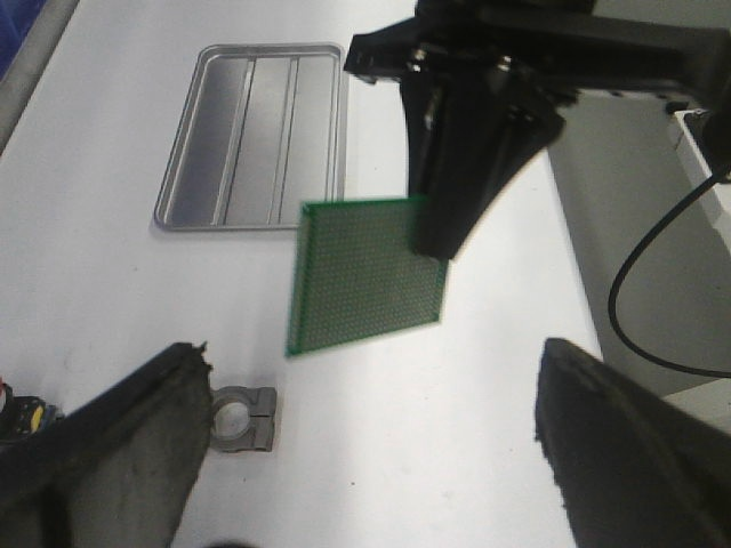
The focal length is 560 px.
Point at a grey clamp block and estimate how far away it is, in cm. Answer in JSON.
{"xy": [242, 428], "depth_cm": 35.4}
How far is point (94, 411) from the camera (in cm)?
8.0
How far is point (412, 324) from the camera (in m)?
0.24
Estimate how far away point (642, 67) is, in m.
0.18
